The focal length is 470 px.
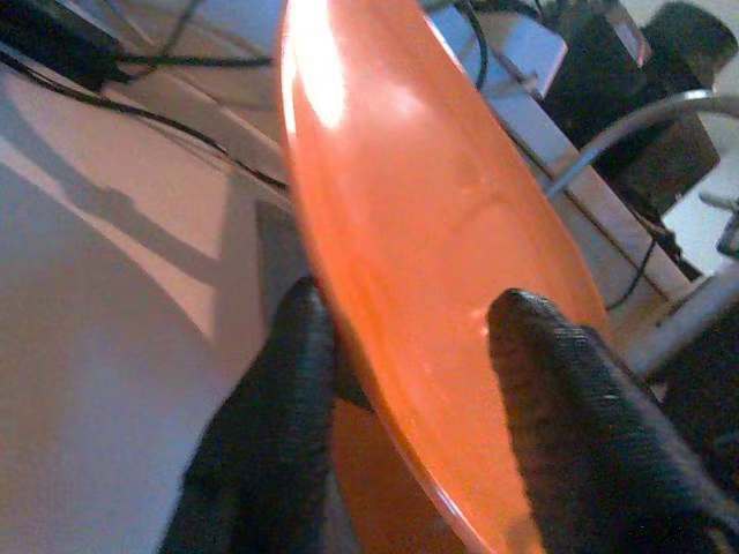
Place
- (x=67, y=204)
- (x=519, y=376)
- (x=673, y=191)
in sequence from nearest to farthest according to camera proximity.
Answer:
(x=519, y=376) → (x=67, y=204) → (x=673, y=191)

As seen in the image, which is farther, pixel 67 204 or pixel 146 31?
pixel 146 31

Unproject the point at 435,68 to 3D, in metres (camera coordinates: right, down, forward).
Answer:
(0.031, -0.108, 0.229)

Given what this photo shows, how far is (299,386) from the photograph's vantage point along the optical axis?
0.07m

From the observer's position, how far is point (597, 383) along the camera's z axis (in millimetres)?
68

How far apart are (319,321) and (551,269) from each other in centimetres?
22.3

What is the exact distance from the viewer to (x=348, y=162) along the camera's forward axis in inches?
5.67

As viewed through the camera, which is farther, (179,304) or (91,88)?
(91,88)

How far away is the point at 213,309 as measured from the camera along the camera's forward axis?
9.79 inches

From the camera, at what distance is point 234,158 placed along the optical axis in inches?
16.89

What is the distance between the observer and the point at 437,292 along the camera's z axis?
0.17m

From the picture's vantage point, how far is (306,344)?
2.89 inches

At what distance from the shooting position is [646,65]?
584 millimetres

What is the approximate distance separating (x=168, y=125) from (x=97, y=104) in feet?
0.20

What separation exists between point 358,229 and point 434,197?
71 millimetres

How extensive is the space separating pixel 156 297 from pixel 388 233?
135mm

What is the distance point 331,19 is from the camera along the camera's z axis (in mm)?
162

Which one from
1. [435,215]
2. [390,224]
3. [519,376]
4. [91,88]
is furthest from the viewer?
[91,88]

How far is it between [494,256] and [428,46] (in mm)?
108

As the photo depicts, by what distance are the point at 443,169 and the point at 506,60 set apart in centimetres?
28.1

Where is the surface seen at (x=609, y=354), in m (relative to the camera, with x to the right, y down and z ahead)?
(0.037, 0.011, 0.074)

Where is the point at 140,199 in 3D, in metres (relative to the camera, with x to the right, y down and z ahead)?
(-0.139, -0.052, 0.277)

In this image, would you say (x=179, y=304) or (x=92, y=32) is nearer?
(x=179, y=304)
